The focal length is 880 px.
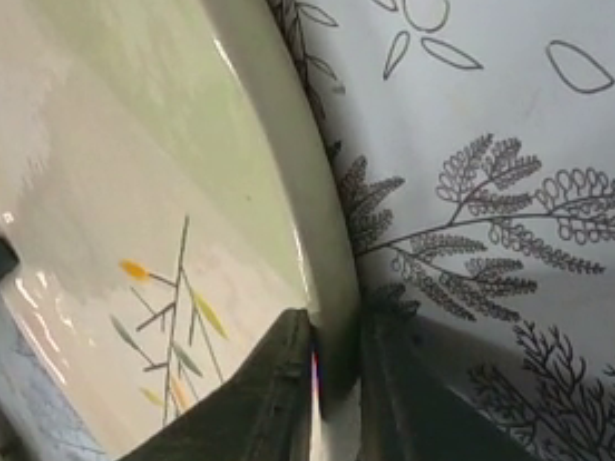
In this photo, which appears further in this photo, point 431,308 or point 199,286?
point 199,286

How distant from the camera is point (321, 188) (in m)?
0.136

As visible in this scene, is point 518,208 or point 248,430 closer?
point 248,430

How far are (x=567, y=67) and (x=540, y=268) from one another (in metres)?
0.029

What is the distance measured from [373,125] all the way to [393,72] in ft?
0.036

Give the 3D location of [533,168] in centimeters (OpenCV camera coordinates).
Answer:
(2.8, -0.8, 10.8)

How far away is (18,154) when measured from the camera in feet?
0.848

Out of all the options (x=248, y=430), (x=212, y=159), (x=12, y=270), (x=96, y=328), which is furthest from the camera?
(x=12, y=270)

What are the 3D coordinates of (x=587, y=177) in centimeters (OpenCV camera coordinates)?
(3.3, -0.6, 10.2)

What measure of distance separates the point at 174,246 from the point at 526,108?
0.108 m

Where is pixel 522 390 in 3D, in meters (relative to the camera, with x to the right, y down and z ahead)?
(0.032, 0.024, 0.128)

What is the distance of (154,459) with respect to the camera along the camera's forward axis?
8.4cm

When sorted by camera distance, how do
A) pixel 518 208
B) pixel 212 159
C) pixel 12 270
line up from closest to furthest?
pixel 518 208, pixel 212 159, pixel 12 270

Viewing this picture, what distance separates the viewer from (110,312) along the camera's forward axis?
0.824ft

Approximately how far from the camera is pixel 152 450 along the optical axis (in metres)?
0.088

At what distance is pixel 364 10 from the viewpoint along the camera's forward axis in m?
0.121

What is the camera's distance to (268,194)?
6.03 inches

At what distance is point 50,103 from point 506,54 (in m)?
0.147

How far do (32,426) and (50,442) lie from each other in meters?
0.025

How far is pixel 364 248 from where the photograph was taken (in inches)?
5.75

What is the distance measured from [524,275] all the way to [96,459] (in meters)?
0.287

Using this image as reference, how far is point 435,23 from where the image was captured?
4.39 inches

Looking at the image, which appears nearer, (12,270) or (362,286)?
(362,286)
